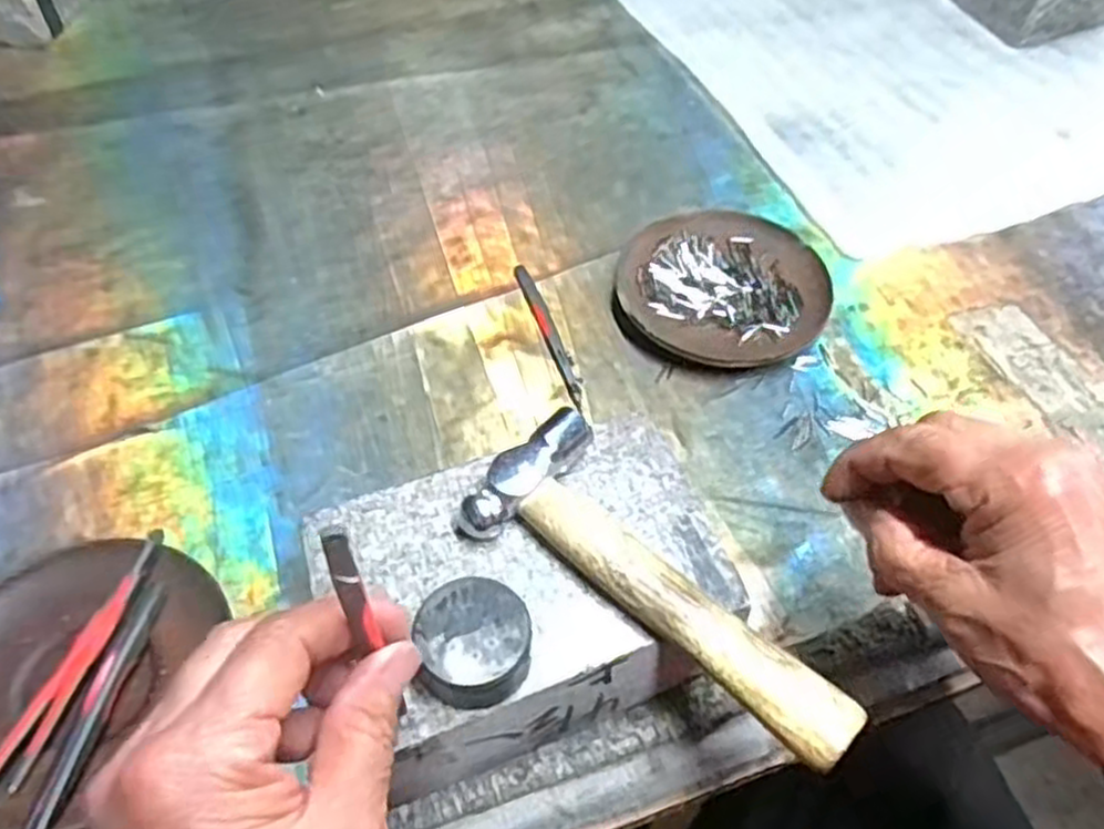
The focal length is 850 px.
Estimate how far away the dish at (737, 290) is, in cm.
47.4
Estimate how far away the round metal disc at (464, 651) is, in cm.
27.9
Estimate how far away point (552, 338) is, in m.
0.450
